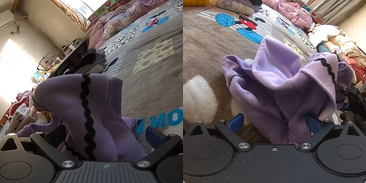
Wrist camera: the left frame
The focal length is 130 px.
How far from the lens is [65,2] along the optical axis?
1775 mm

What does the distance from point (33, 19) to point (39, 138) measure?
112.77 inches

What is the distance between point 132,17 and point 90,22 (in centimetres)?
84.4

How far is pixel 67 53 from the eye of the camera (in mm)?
2035

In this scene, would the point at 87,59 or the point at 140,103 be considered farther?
the point at 87,59

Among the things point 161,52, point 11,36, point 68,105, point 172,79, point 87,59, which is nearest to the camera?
point 68,105

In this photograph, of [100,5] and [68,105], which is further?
[100,5]

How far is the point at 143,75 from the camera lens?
0.329 m

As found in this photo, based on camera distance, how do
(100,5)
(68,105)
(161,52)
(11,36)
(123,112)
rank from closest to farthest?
(68,105)
(123,112)
(161,52)
(100,5)
(11,36)

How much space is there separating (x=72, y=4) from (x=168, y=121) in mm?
2248

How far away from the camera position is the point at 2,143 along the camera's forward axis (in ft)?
0.234

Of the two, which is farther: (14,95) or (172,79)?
(14,95)

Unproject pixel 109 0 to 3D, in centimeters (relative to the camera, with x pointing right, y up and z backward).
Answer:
(20.7, 127.0, -146.6)

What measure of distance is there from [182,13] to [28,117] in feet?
3.159

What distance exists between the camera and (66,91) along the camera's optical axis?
4.34 inches

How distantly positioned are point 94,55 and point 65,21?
182.4 centimetres

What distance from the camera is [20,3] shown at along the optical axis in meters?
1.975

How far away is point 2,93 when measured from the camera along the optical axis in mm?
1649

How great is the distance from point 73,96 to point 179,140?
0.091 meters

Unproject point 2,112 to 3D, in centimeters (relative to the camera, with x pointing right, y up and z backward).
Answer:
(-133.8, -28.9, -157.2)

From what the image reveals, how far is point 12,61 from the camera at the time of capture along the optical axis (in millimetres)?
1866

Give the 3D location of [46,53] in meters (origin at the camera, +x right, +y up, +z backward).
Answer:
(-0.890, 0.751, -2.344)

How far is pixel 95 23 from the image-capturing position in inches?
70.34
